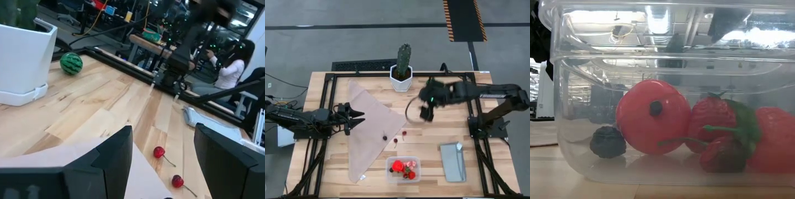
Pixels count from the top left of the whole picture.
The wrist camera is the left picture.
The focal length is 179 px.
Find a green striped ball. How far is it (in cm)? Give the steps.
Position in the image: (71, 63)
Edges: (64, 53), (78, 72)
Size in pixels = √((78 - 64)² + (72 - 53)²) = 24 px
True size ≈ 6.5 cm
Depth = focal length · true size / size in pixels = 179 · 6.5 / 24 = 48.5 cm
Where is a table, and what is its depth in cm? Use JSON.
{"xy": [91, 119], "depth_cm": 38.4}
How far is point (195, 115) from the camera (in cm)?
59.0
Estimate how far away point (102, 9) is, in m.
3.967
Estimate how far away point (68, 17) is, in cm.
448.7
